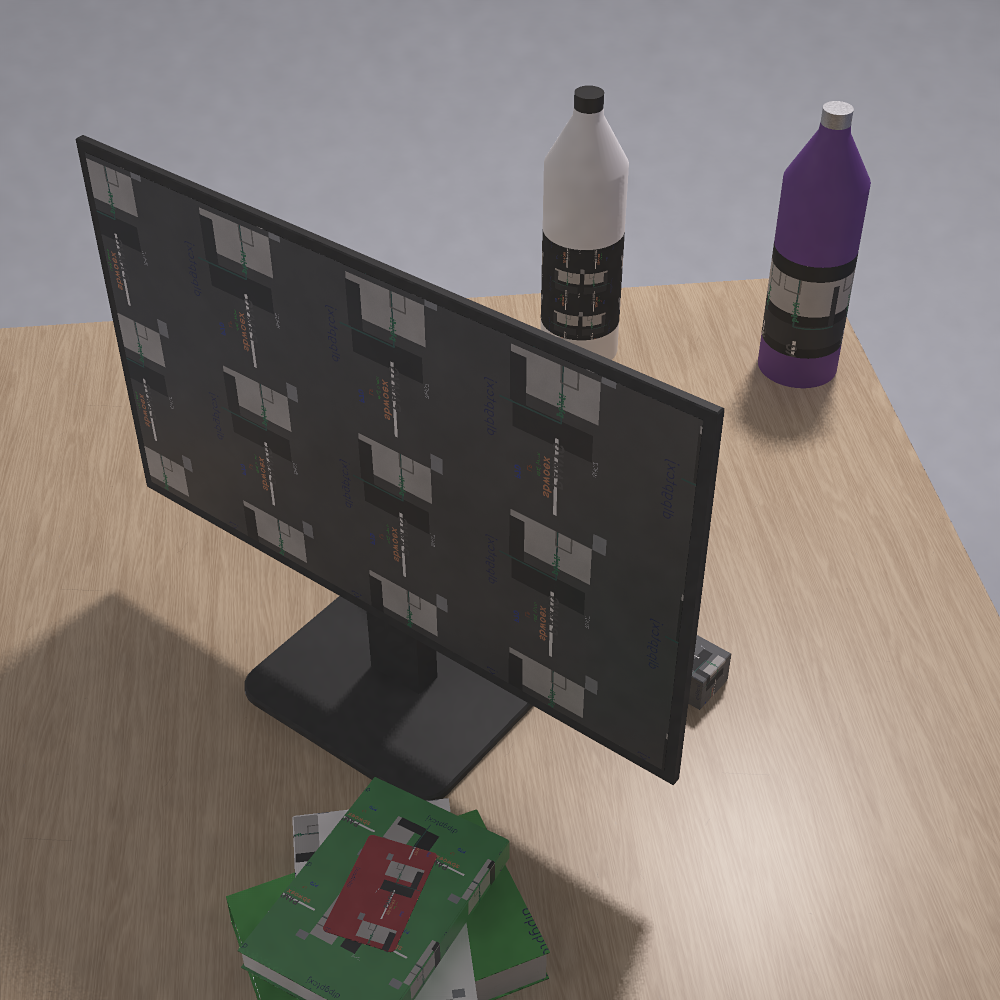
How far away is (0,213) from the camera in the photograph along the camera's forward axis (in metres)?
3.553

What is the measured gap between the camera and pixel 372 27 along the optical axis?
4.334 m

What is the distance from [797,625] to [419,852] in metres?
0.458

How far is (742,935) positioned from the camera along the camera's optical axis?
1.133 metres

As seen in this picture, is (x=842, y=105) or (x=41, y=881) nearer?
(x=41, y=881)

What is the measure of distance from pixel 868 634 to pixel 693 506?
0.487 metres

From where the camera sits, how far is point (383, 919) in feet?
3.448

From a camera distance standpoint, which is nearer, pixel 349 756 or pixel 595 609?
pixel 595 609

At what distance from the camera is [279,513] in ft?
4.140

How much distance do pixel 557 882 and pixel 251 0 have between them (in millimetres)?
3844

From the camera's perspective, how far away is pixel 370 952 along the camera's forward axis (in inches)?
40.65

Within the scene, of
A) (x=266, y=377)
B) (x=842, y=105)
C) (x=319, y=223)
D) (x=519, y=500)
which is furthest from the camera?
(x=319, y=223)

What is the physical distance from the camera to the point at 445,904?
3.481 feet

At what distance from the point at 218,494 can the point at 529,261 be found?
2.174 m

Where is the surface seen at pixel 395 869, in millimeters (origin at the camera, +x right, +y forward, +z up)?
(-75, 1082, -266)

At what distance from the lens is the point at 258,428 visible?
1.211 m

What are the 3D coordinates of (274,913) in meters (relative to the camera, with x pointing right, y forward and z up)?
(-0.159, 1.056, -0.291)
